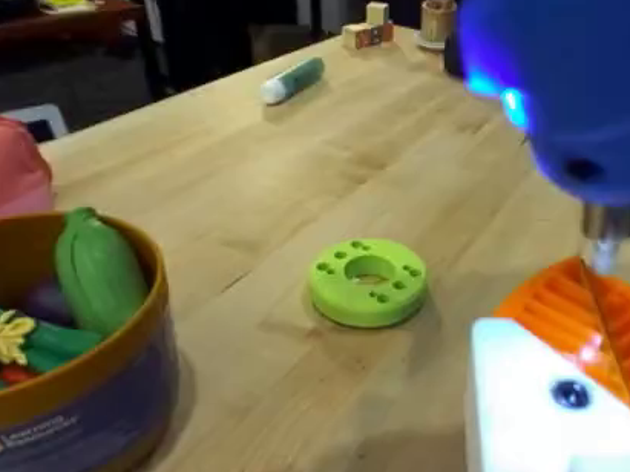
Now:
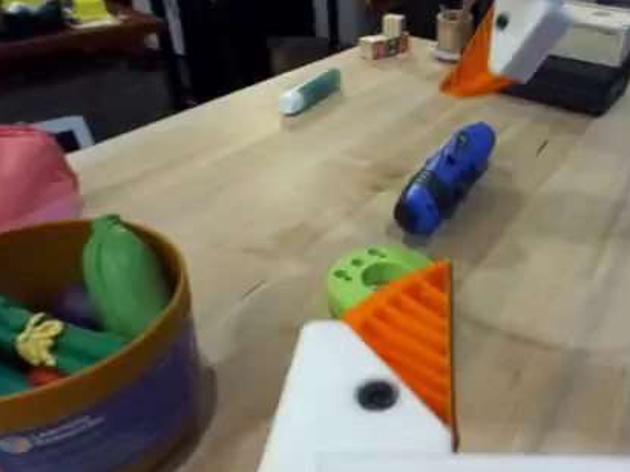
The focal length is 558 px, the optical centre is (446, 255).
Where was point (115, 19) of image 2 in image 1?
[91, 4]
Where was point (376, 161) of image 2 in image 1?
[358, 152]
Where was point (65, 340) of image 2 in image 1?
[37, 338]
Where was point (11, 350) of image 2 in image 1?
out of view
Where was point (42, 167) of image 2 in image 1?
[13, 158]
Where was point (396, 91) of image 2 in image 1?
[379, 80]
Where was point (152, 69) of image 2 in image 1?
[130, 57]
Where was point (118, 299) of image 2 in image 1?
[93, 295]
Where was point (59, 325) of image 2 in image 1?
[30, 323]
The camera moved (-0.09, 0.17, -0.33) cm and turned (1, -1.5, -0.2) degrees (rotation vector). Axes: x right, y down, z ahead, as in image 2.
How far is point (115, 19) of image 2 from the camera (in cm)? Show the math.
Match in image 1: (91, 4)
Lens distortion: small
Without the rotation = (91, 4) rotated by (-1, 1.5, 0.2) degrees = (115, 18)
Parallax in y = 18 - 19 = -1 px, too small to triangulate
Depth: about 141.0 cm
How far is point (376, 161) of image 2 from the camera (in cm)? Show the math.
Match in image 1: (358, 152)
Lens distortion: small
Without the rotation = (358, 152) rotated by (-1, 1.5, 0.2) degrees = (373, 162)
Parallax in x = 373 - 376 = -3 px, too small to triangulate
Depth: about 63.0 cm
